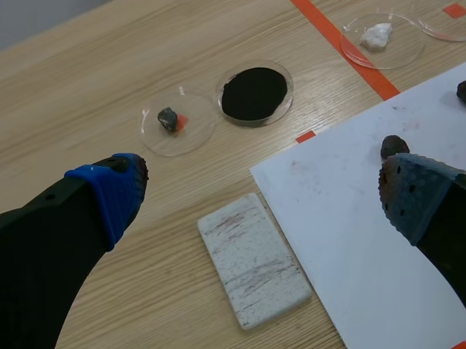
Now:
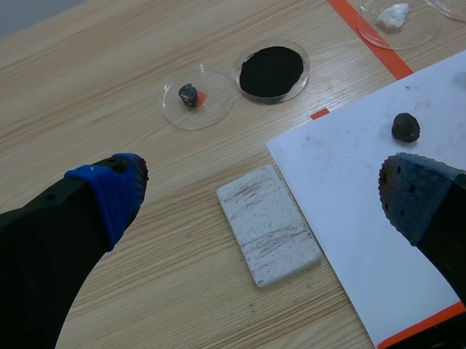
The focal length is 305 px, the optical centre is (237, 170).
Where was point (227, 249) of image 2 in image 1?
[209, 286]
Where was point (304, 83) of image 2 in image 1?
[288, 105]
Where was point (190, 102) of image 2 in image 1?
[170, 126]
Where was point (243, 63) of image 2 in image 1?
[225, 85]
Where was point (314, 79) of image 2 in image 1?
[298, 101]
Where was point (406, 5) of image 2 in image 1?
[389, 25]
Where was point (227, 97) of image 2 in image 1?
[209, 121]
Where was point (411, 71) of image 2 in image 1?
[397, 91]
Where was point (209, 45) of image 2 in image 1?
[190, 66]
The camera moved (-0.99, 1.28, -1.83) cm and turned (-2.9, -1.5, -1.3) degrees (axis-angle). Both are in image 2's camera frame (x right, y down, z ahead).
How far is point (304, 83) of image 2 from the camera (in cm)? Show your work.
In image 1: (288, 105)
Lens distortion: small
With the camera's turn undone = (288, 105) rotated by (2.9, 1.5, 1.3) degrees = (299, 90)
Parallax in y = 90 - 83 = 7 px, too small to triangulate
Depth by eye ~ 34.5 cm
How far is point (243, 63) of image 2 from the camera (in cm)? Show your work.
In image 1: (225, 85)
Lens distortion: small
With the camera's turn undone = (225, 85) rotated by (2.9, 1.5, 1.3) degrees = (235, 68)
Parallax in x = 235 - 243 = -8 px, too small to triangulate
Depth by eye ~ 37.4 cm
